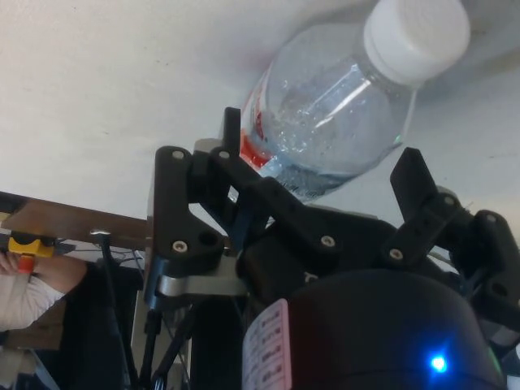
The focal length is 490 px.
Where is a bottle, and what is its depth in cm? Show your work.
Position in the image: (332, 106)
Edges: (291, 39), (410, 121)
Apparent span = √((410 − 291)² + (121 − 39)²) = 145 px
Actual span ≈ 6.0 cm
Distance = focal length × actual span ÷ apparent span = 490 × 6.0 ÷ 145 = 20.3 cm
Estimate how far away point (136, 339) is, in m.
1.17
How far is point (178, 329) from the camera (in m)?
1.07
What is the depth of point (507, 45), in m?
0.22
